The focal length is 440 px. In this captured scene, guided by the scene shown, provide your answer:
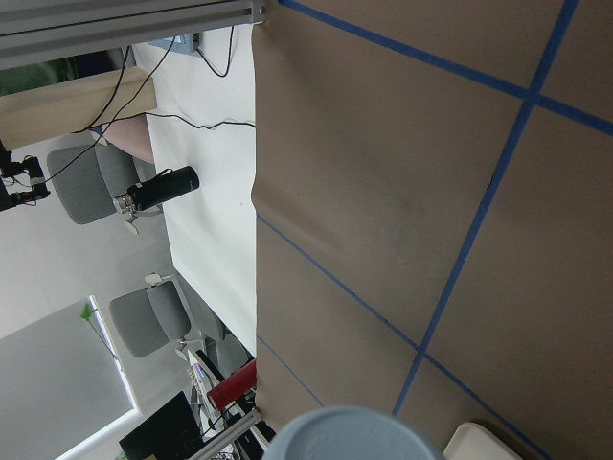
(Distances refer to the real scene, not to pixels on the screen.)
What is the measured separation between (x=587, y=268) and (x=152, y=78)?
3.735 feet

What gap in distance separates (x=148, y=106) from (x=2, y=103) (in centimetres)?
34.3

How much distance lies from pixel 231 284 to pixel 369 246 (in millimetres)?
837

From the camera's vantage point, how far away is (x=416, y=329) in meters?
0.643

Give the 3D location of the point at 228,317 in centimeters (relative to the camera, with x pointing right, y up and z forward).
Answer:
(-27.6, -31.0, 154.2)

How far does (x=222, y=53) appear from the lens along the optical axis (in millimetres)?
911

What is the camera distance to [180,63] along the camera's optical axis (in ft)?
3.481

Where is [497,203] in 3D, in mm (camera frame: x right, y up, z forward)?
(197, 26, 459)

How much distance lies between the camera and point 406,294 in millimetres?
628

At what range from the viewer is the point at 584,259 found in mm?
414

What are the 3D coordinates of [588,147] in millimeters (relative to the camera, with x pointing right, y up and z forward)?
(237, 69, 372)

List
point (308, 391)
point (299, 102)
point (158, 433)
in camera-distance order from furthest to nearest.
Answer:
point (158, 433) → point (308, 391) → point (299, 102)

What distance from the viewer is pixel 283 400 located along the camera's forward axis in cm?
117.3

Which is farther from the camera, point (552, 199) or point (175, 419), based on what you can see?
point (175, 419)

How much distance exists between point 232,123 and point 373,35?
1.844 ft

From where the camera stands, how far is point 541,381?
0.510m

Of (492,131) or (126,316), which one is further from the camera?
(126,316)

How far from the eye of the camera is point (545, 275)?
45.1 cm

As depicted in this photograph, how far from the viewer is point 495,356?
1.802 ft

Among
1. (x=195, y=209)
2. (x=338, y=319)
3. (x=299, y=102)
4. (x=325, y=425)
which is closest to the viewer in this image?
(x=325, y=425)

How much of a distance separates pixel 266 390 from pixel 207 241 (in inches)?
19.26

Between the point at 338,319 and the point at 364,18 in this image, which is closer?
the point at 364,18

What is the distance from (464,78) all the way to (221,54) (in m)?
0.625
